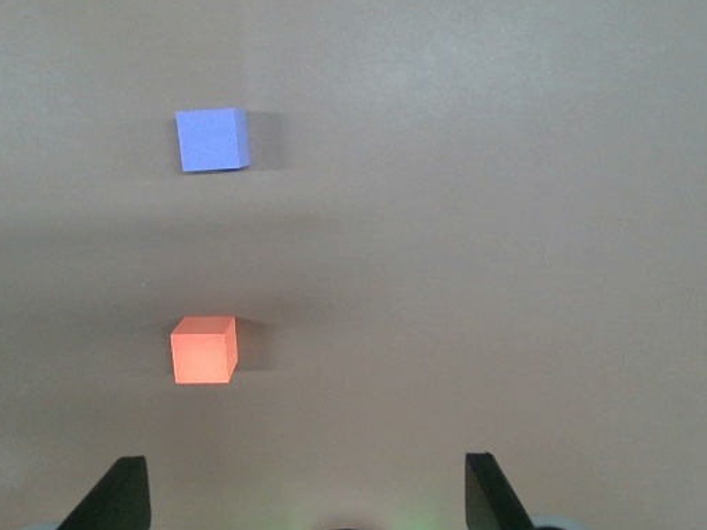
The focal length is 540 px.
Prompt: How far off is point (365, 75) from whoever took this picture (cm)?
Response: 58.3 cm

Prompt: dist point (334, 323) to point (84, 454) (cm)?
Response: 38.1 cm

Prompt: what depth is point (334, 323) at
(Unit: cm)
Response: 65.4 cm

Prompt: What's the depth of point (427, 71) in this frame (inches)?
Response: 22.9 in

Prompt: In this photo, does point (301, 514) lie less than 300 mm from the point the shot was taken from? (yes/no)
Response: No

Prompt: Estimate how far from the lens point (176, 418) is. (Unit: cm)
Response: 68.6 cm

